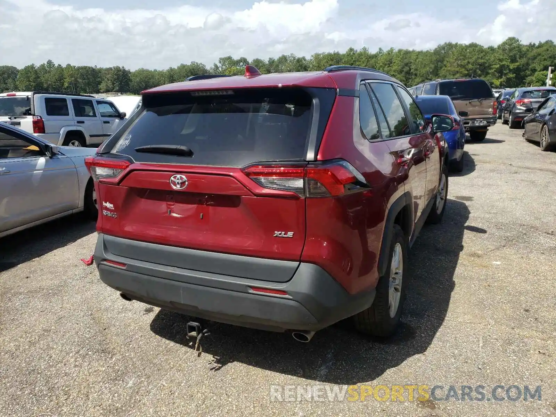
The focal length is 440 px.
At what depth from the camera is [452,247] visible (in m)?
4.96

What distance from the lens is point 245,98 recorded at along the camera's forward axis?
2.55 m

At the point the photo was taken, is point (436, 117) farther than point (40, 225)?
No

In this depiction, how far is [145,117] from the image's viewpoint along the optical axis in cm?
287

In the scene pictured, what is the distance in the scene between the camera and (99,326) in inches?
134

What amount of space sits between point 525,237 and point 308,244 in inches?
158

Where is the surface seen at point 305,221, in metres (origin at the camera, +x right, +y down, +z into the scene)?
(0.14, 0.07, 2.27)

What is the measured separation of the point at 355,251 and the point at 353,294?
0.24 meters

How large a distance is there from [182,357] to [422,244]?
3.18m

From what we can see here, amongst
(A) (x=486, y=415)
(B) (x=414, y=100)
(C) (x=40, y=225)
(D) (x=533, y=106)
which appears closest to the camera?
(A) (x=486, y=415)

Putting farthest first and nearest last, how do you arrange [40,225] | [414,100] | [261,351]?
[40,225] → [414,100] → [261,351]

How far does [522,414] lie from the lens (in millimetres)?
2381

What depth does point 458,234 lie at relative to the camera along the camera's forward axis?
539 cm

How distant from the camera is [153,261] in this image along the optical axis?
265 centimetres

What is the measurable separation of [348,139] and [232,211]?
0.76m

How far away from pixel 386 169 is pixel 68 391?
7.83 ft

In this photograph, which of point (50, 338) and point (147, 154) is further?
point (50, 338)

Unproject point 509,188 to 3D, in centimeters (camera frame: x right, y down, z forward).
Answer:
(401, -35, 765)

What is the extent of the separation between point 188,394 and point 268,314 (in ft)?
2.49

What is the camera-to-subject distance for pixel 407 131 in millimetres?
3762

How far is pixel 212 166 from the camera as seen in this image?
242cm

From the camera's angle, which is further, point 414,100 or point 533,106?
point 533,106

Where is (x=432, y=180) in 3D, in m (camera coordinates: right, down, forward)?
(1.59, -0.29, 4.54)
